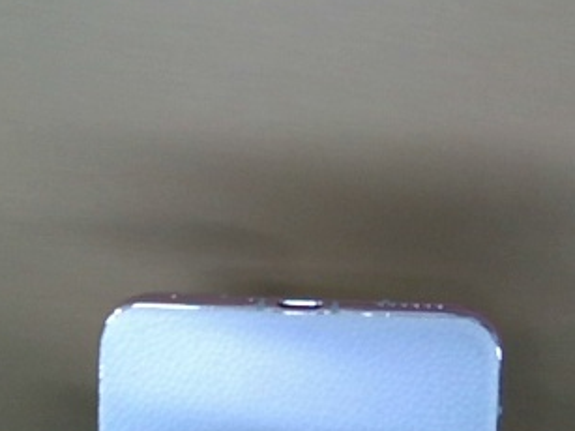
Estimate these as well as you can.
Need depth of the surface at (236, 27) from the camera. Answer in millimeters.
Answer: Approximately 188 mm.
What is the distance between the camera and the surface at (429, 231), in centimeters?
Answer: Maybe 19.4 cm.
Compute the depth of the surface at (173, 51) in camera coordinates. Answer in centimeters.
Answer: About 19.1 cm from the camera.
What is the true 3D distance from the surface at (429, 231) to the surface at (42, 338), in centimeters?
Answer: ~11.4 cm
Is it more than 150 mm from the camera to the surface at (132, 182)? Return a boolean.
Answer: true
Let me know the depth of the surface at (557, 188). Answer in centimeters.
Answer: I'd estimate 18.7 cm.
